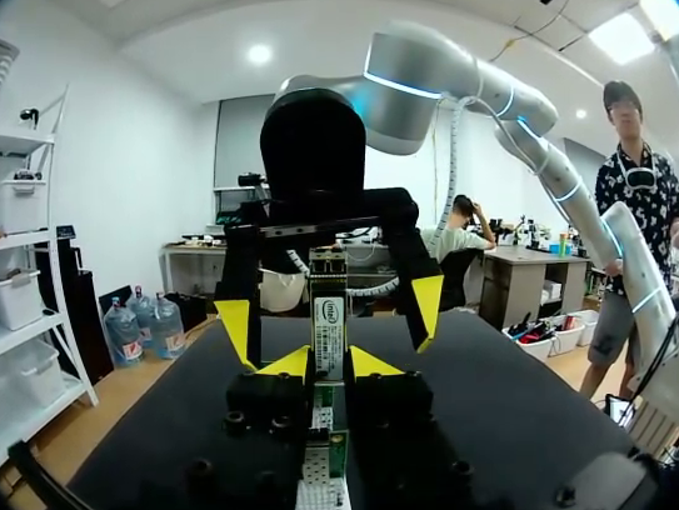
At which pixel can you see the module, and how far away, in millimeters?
(329, 314), 109 millimeters

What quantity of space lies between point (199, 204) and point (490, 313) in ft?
11.157

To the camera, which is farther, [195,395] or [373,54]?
[195,395]

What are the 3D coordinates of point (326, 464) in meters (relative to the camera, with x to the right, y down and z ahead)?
(-0.005, 0.107, 0.103)

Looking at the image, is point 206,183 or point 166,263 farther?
point 206,183

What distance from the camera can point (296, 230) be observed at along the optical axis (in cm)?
17.5

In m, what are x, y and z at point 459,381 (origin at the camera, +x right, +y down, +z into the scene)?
(0.197, 0.207, 0.361)

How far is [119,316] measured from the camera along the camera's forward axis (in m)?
1.313

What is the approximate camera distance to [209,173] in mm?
2991

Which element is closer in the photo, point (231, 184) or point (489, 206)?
point (489, 206)

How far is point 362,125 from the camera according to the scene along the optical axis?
147 mm

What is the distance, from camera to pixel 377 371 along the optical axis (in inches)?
3.76

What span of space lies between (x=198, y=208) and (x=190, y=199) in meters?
0.183

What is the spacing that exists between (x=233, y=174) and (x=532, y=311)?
3510 millimetres

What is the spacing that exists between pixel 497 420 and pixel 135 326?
2.067 metres

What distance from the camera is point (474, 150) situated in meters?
2.755

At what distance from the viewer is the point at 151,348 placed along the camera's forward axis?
1.563m

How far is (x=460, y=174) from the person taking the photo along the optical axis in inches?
111.48
